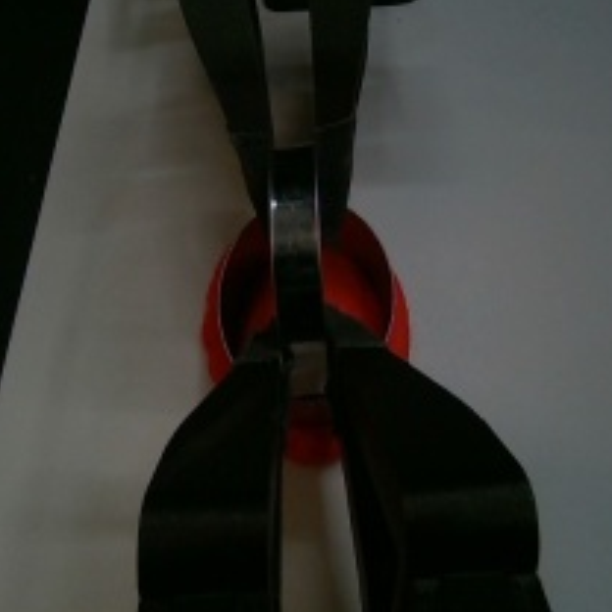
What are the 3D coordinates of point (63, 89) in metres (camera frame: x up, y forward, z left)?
(0.076, 0.209, 0.114)

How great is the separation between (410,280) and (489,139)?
5.7cm

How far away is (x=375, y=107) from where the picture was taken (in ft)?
0.636

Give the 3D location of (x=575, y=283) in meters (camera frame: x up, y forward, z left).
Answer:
(0.006, 0.169, -0.096)

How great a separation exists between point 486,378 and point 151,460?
0.389 feet

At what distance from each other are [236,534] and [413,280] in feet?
0.389

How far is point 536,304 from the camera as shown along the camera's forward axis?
168 mm

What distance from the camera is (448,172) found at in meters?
0.184

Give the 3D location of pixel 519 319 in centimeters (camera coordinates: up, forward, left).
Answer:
(-0.4, 16.7, -7.5)

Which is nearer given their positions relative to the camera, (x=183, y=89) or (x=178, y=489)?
(x=178, y=489)

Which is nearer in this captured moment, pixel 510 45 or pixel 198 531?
pixel 198 531

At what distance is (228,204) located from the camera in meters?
0.184

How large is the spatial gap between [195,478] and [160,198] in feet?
0.429

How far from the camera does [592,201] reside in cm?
17.7

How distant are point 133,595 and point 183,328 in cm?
7.1

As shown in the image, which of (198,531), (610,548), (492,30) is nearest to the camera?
(198,531)

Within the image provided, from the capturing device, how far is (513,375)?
6.35 inches

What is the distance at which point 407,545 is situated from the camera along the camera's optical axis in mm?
72

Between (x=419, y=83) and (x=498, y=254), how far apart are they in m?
0.064

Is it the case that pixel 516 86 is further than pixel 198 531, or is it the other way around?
pixel 516 86

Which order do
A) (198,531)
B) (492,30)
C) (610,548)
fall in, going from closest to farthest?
(198,531), (610,548), (492,30)

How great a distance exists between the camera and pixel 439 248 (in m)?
0.175

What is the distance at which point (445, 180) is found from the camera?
7.20 inches
